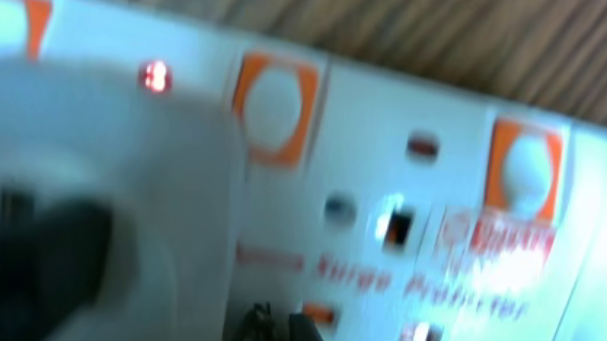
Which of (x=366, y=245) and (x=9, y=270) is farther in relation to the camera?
(x=366, y=245)

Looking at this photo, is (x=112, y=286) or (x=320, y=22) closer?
(x=112, y=286)

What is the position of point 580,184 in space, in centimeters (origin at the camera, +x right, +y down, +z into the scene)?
(5.8, 0.3, 10.1)

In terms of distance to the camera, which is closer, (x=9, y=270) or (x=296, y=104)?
(x=9, y=270)

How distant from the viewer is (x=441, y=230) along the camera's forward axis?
0.099 metres

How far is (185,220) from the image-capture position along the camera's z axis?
65mm

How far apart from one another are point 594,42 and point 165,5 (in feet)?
0.355

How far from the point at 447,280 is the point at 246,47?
0.211 ft

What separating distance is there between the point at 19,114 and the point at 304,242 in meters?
0.057

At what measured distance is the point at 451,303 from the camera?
4.04 inches

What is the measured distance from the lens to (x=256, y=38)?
11.5cm

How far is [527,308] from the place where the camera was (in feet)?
0.341

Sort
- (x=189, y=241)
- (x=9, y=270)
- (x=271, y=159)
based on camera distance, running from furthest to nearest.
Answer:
1. (x=271, y=159)
2. (x=189, y=241)
3. (x=9, y=270)

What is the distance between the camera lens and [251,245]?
0.315 feet

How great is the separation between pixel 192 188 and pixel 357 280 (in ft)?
0.157

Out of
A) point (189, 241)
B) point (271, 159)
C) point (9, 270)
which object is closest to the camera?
point (9, 270)

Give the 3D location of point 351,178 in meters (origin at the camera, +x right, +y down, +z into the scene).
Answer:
(0.010, 0.002, 0.096)

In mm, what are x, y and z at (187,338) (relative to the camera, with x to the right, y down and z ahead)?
(-17, 24, 67)

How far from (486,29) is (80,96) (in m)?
0.098

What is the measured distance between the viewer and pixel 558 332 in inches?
4.16

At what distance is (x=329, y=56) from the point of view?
0.117 m

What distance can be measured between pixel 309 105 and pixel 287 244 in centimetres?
2.8

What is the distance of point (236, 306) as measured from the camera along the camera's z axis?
0.098 m
